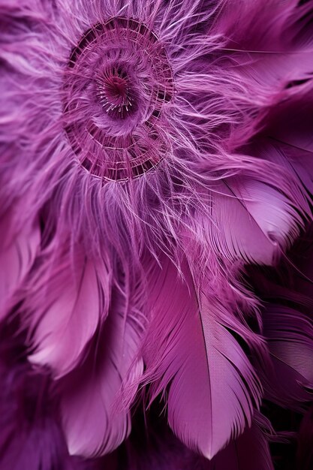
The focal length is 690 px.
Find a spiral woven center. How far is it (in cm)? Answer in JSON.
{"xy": [118, 100], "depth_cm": 32.9}
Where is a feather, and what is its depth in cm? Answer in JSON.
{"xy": [197, 362], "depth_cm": 32.7}
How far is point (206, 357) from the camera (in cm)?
32.7
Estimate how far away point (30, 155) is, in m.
0.322
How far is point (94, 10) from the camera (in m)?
0.320
